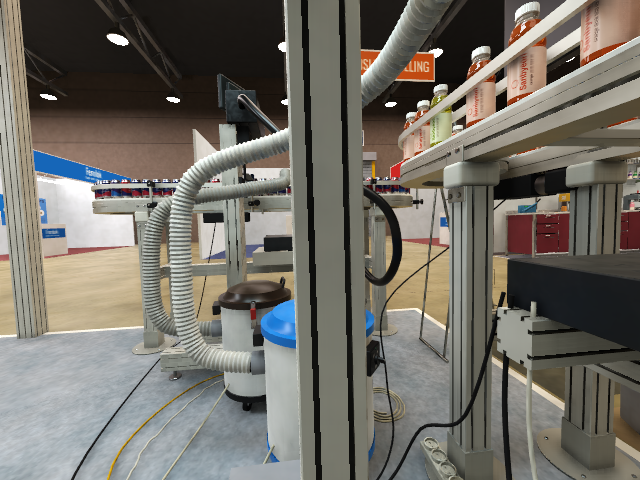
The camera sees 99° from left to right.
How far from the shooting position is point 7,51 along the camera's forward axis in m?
1.879

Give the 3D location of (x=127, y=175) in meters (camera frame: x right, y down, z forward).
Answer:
(-9.146, -3.064, 13.075)

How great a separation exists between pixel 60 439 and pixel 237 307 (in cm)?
79.7

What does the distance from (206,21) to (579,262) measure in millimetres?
12863

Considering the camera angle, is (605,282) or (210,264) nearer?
(605,282)

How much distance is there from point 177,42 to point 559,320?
14.298 m

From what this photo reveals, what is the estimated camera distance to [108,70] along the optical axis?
41.182 ft

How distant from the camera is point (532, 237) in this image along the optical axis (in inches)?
196.21

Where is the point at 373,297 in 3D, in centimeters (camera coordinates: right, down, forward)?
(38.1, 40.9, 196.0)

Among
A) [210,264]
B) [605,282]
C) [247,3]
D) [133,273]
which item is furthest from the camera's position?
[247,3]

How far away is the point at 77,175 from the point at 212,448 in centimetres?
1142.9

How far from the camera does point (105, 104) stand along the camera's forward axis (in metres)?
12.794

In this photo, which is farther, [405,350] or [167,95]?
[167,95]

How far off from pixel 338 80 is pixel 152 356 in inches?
75.48

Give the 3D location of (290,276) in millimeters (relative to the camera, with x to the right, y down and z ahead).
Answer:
(-436, 539, 4067)

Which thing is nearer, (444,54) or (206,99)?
(444,54)

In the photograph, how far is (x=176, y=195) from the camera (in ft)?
2.783

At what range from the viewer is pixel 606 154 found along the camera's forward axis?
75.3 centimetres

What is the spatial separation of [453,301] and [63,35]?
619.02 inches

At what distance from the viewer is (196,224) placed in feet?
44.493

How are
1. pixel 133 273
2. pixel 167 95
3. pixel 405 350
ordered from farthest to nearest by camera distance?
1. pixel 167 95
2. pixel 133 273
3. pixel 405 350

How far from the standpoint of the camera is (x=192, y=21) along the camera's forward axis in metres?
9.705

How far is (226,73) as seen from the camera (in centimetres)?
1307.8
